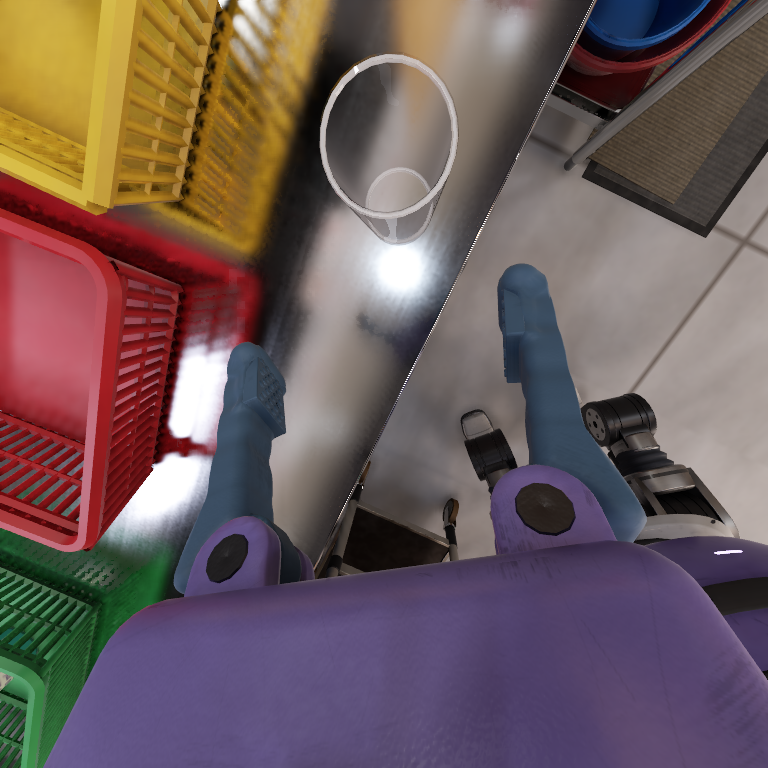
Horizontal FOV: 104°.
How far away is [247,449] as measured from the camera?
93 mm

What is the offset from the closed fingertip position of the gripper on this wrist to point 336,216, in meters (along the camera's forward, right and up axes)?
(0.109, -0.036, 0.113)

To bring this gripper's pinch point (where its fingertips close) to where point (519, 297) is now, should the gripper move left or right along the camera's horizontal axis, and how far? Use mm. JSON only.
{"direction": "right", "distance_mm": 49}

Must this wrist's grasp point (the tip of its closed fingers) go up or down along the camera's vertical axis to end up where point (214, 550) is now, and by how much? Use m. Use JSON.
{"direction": "down", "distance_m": 0.059}

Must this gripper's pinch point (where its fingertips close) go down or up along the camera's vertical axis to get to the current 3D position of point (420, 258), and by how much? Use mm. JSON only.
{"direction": "up", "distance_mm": 80}

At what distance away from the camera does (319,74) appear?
21.8cm

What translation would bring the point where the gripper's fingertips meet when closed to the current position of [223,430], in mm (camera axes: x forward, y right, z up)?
(-34, -51, -38)

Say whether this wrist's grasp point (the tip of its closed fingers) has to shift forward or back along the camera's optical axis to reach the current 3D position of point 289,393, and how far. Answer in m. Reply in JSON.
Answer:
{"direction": "forward", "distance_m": 0.156}

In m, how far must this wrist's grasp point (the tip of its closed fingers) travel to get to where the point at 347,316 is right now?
0.139

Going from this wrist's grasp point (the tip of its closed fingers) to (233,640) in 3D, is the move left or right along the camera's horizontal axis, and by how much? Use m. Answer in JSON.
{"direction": "left", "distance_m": 0.019}

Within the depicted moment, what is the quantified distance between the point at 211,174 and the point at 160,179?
0.137 feet

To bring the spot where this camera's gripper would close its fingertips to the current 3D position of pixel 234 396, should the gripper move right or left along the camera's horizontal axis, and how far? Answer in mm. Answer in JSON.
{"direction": "left", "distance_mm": 54}

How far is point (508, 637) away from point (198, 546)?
0.069 metres

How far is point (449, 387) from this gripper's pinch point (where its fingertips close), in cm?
108.6

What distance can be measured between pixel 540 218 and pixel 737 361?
0.869 meters

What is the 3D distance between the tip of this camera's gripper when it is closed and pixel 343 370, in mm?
149

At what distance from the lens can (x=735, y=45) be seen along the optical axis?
2.716 ft

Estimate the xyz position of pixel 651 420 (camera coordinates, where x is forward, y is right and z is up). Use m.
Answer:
(0.749, 0.669, -0.091)

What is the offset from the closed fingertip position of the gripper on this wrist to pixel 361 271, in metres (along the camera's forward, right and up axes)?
(0.119, -0.017, 0.072)

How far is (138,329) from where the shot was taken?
0.739 ft
